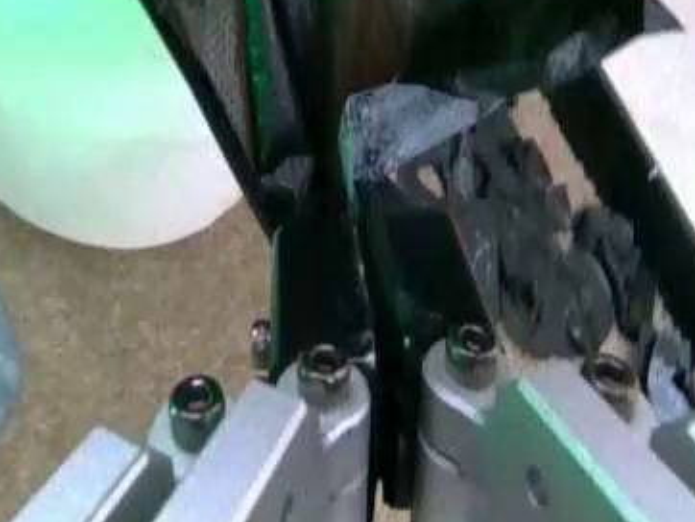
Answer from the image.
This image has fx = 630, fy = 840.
The bin wall @ (x=2, y=18) — depth?
(a) 0.118 metres
(b) 0.173 metres
(c) 0.081 metres
(d) 0.055 metres
-> b
The spot at (x=121, y=12) — depth?
(a) 0.085 metres
(b) 0.044 metres
(c) 0.165 metres
-> c
The spot at (x=118, y=340) — depth?
(a) 2.449 metres
(b) 0.291 metres
(c) 0.592 metres
(d) 1.204 metres
-> b
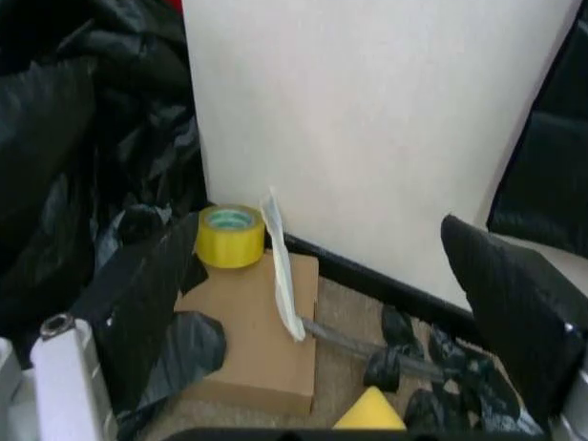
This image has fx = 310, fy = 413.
The spot at (x=472, y=287) — depth?
(a) 0.025 metres
(b) 0.107 metres
(c) 0.052 metres
(d) 0.012 metres
-> b
The cardboard box @ (x=253, y=346) — depth?
(a) 0.449 metres
(b) 0.949 metres
(c) 0.212 metres
-> a
The spot at (x=378, y=28) — depth?
(a) 0.363 metres
(b) 0.209 metres
(c) 0.631 metres
-> a
